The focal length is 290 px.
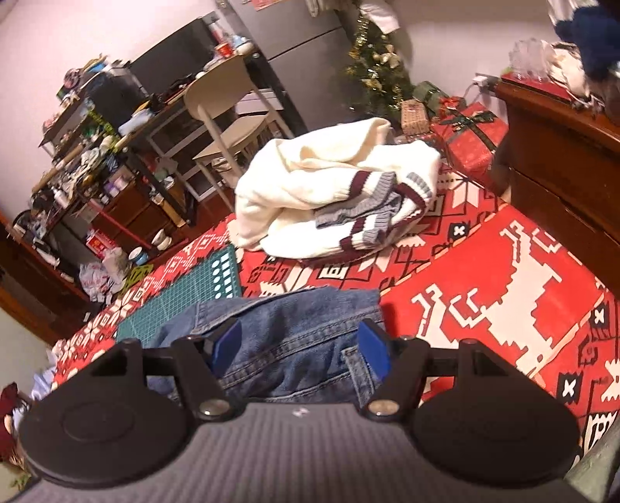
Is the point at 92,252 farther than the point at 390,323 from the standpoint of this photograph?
Yes

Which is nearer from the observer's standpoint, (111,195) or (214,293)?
(214,293)

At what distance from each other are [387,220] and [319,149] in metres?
0.115

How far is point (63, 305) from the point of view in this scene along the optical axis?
7.132 ft

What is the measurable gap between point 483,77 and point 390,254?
101.7cm

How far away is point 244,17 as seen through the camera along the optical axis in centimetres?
112.6

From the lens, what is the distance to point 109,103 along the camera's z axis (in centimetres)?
128.2

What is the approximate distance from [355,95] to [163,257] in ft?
5.211

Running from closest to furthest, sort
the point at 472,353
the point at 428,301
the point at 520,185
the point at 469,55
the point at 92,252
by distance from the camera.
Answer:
the point at 472,353 < the point at 428,301 < the point at 520,185 < the point at 469,55 < the point at 92,252

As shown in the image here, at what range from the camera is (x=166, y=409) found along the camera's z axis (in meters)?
0.050

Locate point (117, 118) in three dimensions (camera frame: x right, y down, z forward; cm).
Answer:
(-109.9, -82.2, 135.4)

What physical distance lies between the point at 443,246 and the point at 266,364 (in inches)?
7.84

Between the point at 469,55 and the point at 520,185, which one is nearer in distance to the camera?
the point at 520,185

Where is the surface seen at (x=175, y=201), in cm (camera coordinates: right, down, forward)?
(-80.0, -34.3, 173.2)

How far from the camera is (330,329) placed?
206 millimetres

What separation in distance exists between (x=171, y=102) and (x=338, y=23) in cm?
107.1

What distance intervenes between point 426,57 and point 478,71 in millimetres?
315

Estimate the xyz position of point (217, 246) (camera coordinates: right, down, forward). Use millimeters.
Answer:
(-138, -13, 478)

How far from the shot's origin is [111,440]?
0.037 metres

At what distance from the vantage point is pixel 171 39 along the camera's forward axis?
1426 millimetres

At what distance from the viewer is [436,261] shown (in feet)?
0.839

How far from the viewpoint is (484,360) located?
0.072 meters

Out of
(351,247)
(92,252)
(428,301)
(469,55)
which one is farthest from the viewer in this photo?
(92,252)
